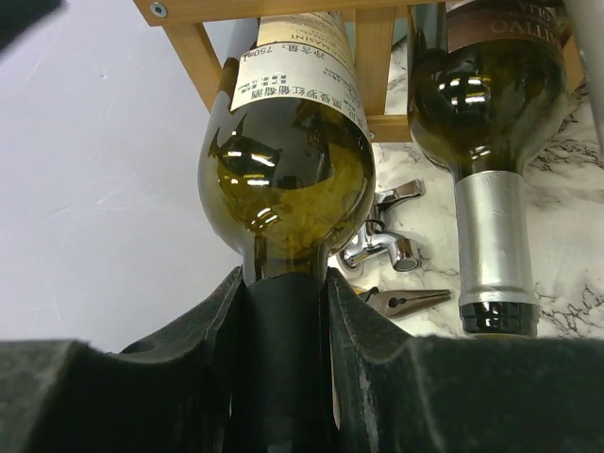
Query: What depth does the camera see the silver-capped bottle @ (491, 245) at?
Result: The distance between the lens and the silver-capped bottle @ (491, 245) is 5.8 inches.
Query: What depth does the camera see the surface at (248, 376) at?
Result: The distance between the lens and the surface at (248, 376) is 4.3 inches.
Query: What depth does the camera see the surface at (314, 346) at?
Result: The distance between the lens and the surface at (314, 346) is 4.5 inches.
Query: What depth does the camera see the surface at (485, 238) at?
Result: The distance between the lens and the surface at (485, 238) is 5.9 inches.
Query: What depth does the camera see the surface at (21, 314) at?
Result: The distance between the lens and the surface at (21, 314) is 15.9 inches.
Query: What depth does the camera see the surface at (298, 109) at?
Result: The distance between the lens and the surface at (298, 109) is 5.3 inches.
